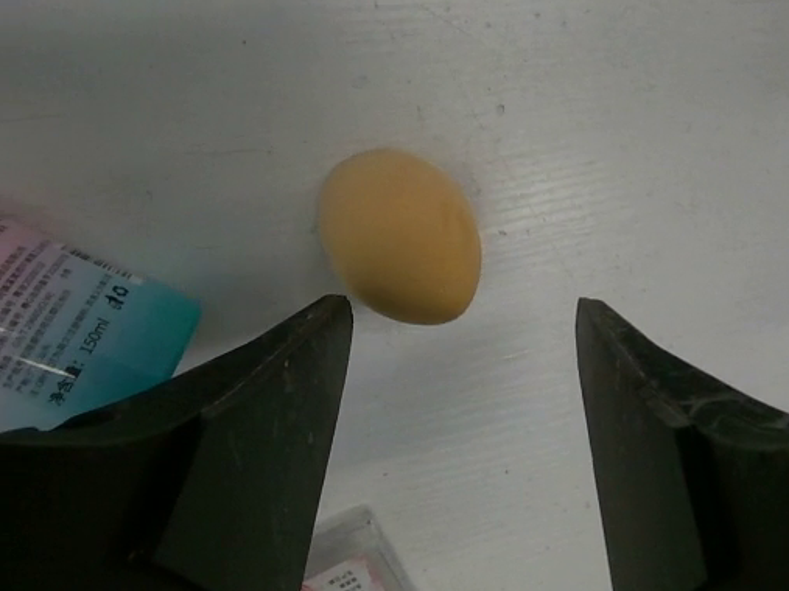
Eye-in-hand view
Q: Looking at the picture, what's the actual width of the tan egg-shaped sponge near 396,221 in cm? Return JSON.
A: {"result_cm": 4.3}
